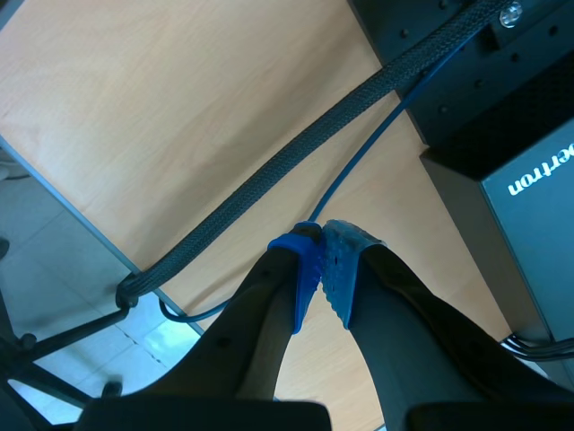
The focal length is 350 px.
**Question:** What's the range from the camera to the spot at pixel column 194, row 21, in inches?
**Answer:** 8.7

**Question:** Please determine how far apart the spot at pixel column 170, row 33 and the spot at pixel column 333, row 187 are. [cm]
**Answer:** 14.9

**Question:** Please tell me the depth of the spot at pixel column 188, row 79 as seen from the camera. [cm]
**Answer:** 23.2

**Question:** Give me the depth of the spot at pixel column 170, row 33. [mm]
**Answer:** 221

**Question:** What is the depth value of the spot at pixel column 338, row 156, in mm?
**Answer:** 261

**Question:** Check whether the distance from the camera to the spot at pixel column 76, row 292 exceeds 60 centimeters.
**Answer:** Yes.

